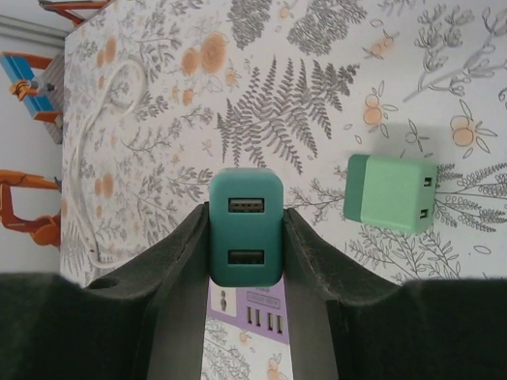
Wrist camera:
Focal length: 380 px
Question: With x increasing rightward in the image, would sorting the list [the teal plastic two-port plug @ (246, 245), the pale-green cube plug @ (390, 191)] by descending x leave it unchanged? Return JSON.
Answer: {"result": "no"}

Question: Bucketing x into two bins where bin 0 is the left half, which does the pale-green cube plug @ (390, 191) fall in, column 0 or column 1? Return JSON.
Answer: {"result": "column 1"}

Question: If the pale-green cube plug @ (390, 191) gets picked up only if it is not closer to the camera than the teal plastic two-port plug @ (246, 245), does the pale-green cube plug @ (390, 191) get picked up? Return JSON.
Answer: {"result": "yes"}

